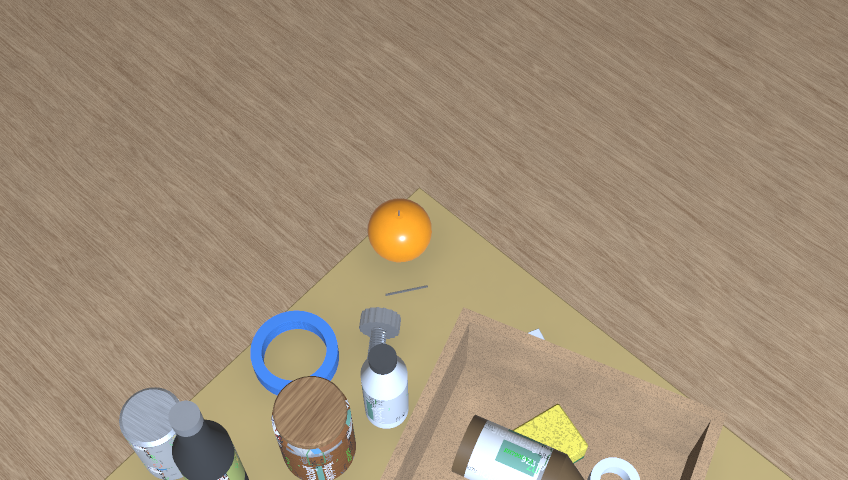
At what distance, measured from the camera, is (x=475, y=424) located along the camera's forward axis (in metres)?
1.190

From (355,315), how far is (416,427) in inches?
9.17

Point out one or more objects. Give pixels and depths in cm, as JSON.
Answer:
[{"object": "can", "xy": [151, 430], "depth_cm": 116.9}]

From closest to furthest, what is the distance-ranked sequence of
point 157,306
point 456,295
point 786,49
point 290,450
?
1. point 290,450
2. point 456,295
3. point 157,306
4. point 786,49

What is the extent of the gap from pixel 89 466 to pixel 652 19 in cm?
146.9

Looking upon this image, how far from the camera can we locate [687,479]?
1.176 metres

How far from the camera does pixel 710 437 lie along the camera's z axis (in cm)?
116.6

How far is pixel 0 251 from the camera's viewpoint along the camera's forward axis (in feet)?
7.133

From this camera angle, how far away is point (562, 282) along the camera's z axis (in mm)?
2139

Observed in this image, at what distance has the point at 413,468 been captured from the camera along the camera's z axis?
124.5 centimetres

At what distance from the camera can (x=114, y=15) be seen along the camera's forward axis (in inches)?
96.75

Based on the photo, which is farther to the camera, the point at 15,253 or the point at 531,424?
the point at 15,253

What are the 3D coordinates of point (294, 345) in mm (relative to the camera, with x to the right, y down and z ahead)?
(-155, 126, 1348)

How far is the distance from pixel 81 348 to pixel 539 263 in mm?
868

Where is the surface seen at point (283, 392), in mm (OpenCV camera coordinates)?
(-148, 160, 1186)

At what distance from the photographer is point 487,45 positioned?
2415 mm

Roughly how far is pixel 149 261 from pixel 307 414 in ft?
3.535

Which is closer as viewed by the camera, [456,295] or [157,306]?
[456,295]
